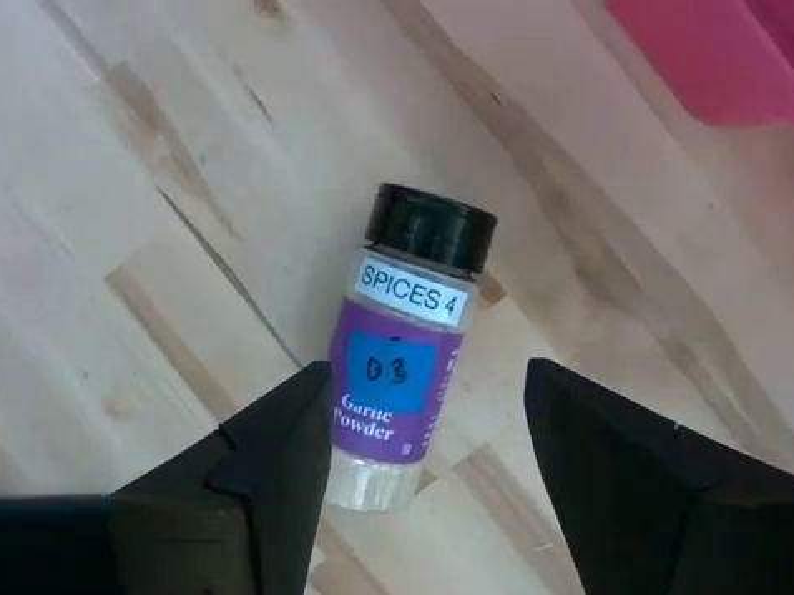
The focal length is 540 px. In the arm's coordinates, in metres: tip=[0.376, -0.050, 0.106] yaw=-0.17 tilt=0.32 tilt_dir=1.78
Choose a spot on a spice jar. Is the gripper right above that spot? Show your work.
Spice jar: pixel (402, 339)
Where the gripper would land: (449, 340)
Gap right in the image ≈ -0.015 m
Gap up in the image ≈ 0.000 m
Image right, in the arm's axes = (cos(yaw), sin(yaw)) = (cos(-0.17), sin(-0.17)) = (0.986, -0.169)
Image up, in the arm's axes = (-sin(yaw), cos(yaw)) = (0.169, 0.986)
Move = gap right × image right + gap up × image up = -0.015 × (0.986, -0.169) + 0.000 × (0.169, 0.986) = (-0.015, 0.003) m
New position = tip + move = (0.376, -0.050) + (-0.015, 0.003) = (0.361, -0.047) m
Length of the move = √((-0.015)² + 0.003²) = 0.015 m
Lined up (within 0.02 m)? 0.015 < 0.02, so yes
